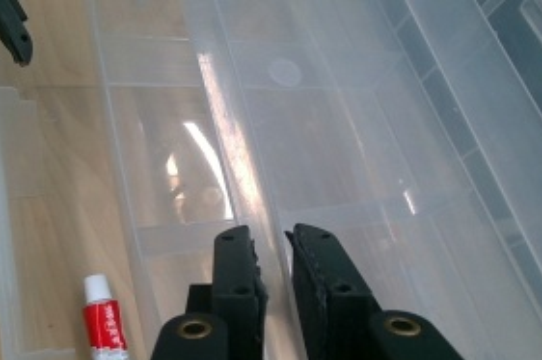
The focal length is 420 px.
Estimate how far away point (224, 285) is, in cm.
8.2
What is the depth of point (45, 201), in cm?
27.7
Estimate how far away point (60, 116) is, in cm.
30.7
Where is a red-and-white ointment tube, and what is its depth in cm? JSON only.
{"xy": [103, 312], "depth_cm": 23.6}
